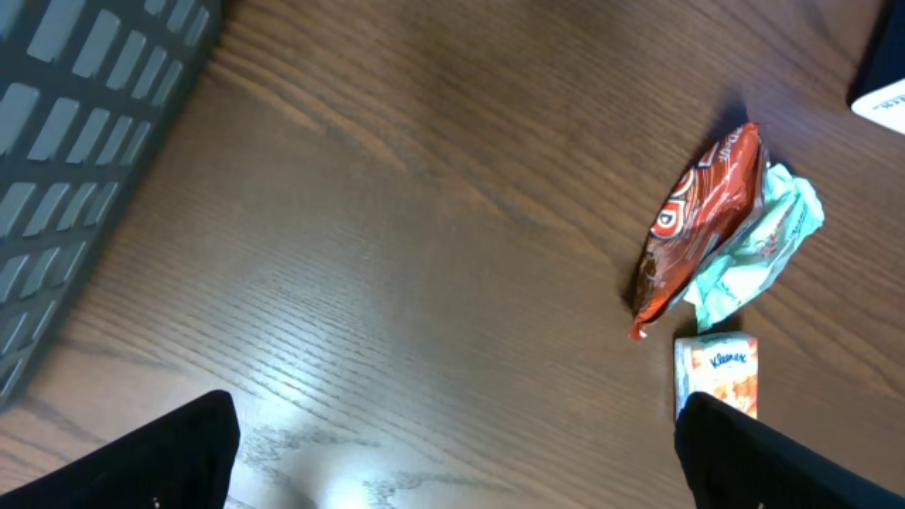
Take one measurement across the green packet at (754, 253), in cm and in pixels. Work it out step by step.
Physical span ≈ 12.3 cm
Edges: (701, 329), (806, 180)
Span in the image = √((806 - 701)² + (329 - 180)²) = 182 px
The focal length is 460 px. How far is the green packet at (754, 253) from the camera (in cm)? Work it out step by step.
Depth = focal length · physical span / span in the image = 460 · 12.3 / 182 = 31.1 cm
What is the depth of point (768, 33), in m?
0.334
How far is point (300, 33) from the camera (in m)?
0.295
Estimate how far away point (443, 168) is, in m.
0.314
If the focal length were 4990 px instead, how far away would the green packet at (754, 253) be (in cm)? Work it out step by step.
Depth = focal length · physical span / span in the image = 4990 · 12.3 / 182 = 337.2 cm
